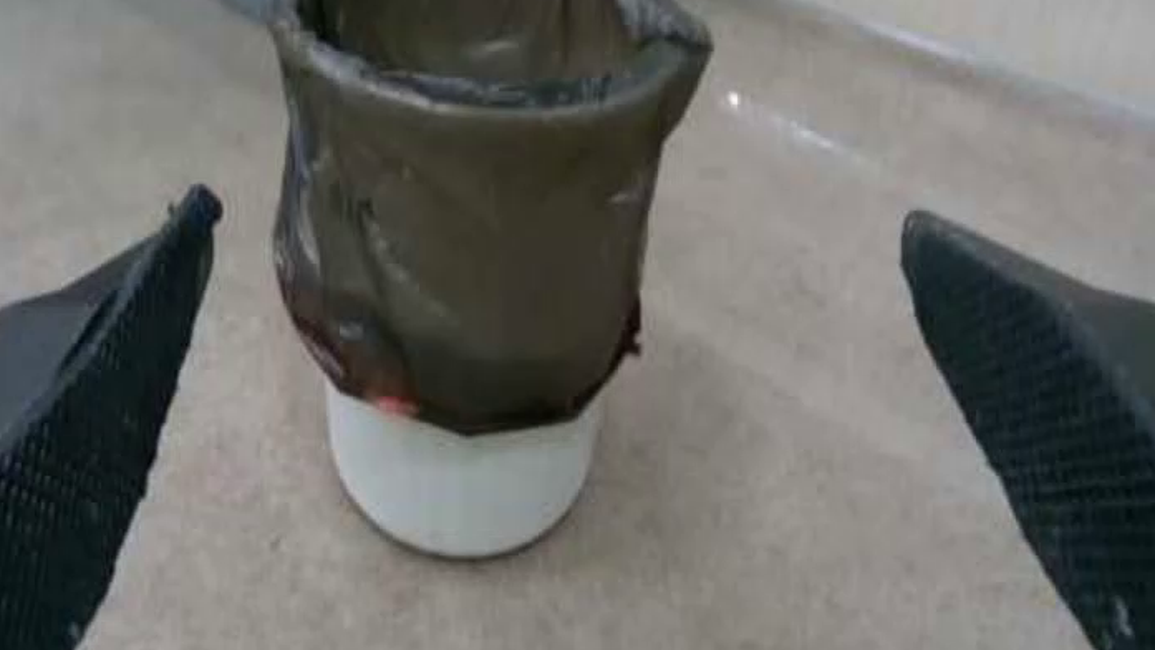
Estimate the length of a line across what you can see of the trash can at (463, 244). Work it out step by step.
Actual span ≈ 22.2 cm
Edges: (277, 219), (642, 268)
Span in pixels = √((642 - 277)² + (268 - 219)²) = 368 px
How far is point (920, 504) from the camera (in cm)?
60.8
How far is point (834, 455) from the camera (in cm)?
64.0
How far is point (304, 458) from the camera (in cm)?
58.3
